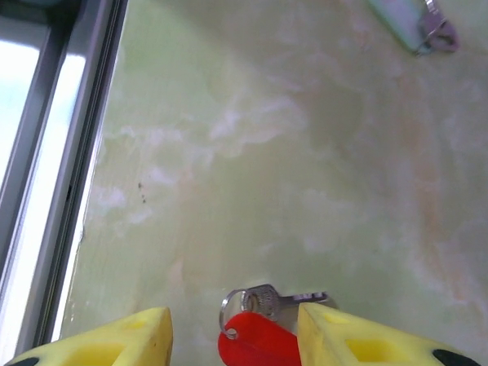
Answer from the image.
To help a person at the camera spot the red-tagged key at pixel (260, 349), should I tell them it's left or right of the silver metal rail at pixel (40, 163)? right
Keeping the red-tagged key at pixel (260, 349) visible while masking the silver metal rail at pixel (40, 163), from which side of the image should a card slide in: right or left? left
